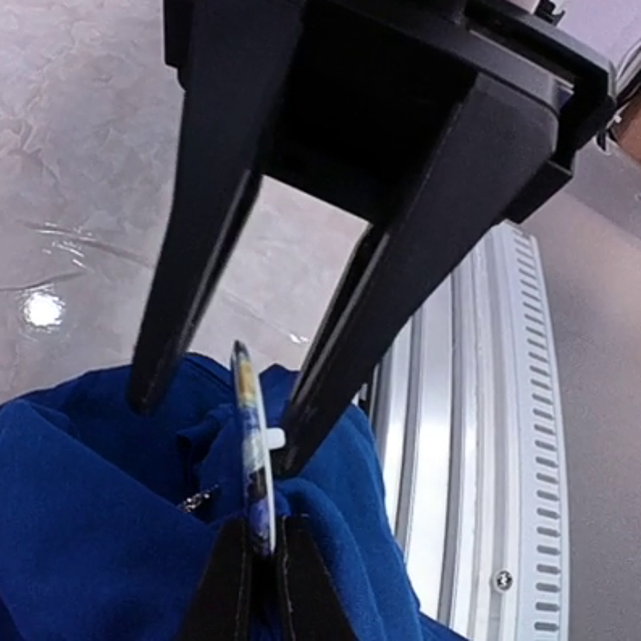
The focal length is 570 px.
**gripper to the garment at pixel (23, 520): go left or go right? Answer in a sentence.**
The garment at pixel (23, 520) lies to the gripper's left.

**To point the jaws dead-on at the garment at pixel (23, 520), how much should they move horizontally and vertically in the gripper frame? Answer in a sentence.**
The alignment correction needed for the garment at pixel (23, 520) in the gripper's frame is 5.6 cm to the left and 2.4 cm down.

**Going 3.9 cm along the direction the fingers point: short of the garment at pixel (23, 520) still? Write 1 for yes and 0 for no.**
0

